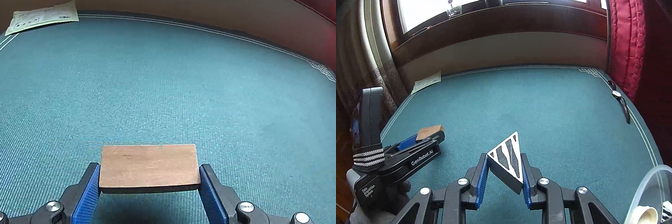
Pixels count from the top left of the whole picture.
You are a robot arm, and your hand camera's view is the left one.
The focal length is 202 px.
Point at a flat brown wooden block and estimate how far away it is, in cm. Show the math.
Location: (148, 168)
Opposite edges: (100, 169), (198, 168)
Span in the image = √((198 - 100)² + (169 - 168)²) = 98 px
Physical span ≈ 5.8 cm
Depth = focal length · physical span / span in the image = 202 · 5.8 / 98 = 12.0 cm
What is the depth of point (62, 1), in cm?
38.3
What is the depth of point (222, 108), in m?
0.210
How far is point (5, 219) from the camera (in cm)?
6.1
